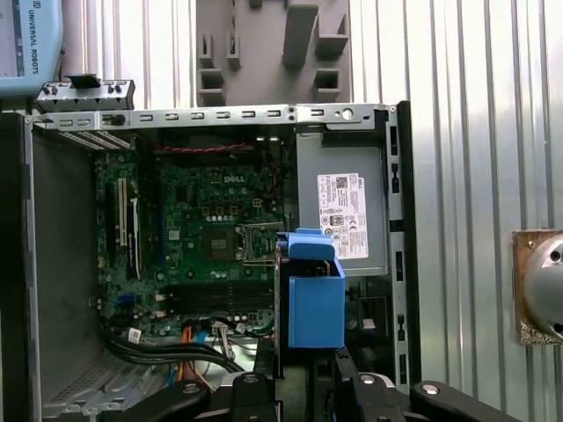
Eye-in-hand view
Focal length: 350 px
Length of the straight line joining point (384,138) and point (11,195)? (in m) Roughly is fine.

Approximately 0.33 m.

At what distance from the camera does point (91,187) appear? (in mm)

442 mm from the camera.

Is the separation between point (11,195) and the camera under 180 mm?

No.

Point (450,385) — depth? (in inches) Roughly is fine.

The camera is 19 in from point (450,385).

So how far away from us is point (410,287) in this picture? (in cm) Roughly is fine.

I'd say 30 cm.

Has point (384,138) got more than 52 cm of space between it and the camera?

No.

